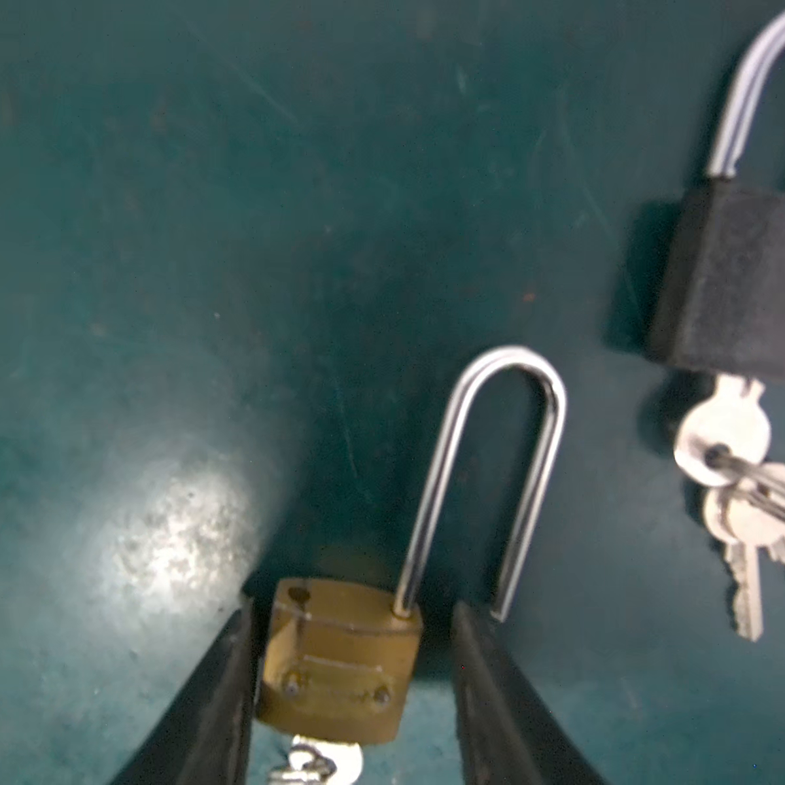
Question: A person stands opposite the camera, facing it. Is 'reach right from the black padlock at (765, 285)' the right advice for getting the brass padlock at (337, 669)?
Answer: yes

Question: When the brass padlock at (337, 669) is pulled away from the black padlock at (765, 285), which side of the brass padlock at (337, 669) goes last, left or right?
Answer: right

